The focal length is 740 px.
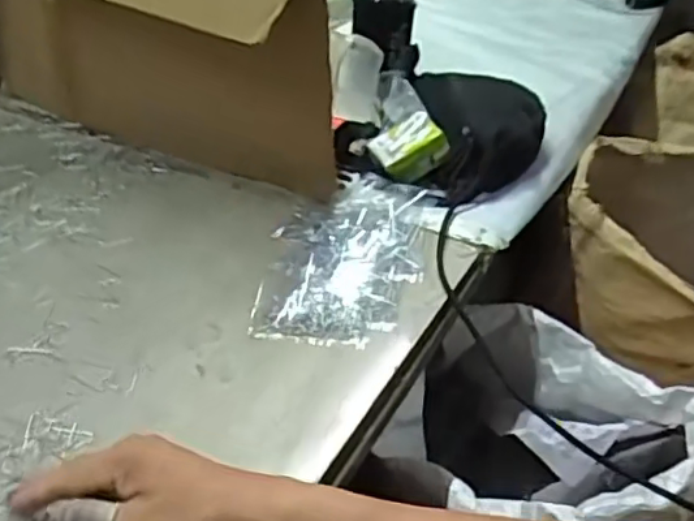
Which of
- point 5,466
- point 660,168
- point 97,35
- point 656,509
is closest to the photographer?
point 5,466

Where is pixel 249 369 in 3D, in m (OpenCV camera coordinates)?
(-0.076, 0.084, 0.575)

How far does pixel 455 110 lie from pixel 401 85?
2.68 inches

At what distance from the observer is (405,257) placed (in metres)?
0.69

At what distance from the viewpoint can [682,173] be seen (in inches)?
42.02

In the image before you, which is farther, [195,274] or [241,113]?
[241,113]

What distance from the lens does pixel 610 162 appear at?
3.455 ft

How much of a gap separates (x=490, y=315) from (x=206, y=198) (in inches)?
13.46

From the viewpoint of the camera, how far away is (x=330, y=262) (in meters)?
0.67

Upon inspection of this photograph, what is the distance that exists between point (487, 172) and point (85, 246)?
1.383ft

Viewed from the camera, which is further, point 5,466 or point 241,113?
point 241,113

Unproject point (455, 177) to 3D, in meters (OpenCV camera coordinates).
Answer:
(0.117, -0.090, 0.804)

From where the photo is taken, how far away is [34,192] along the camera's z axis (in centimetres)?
78.2

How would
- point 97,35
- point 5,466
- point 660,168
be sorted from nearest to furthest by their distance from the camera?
point 5,466 < point 97,35 < point 660,168

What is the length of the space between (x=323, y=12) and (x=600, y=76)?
75.9 centimetres

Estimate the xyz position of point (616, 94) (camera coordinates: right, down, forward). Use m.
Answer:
(0.451, -0.278, 1.242)

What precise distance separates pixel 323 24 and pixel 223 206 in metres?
0.23

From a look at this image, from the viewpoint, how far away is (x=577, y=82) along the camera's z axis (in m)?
1.21

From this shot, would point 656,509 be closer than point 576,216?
Yes

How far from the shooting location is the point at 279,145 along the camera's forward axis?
0.83m

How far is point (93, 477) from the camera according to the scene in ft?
1.32

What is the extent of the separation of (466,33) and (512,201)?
2.164 feet

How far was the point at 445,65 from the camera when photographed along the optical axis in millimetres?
1322
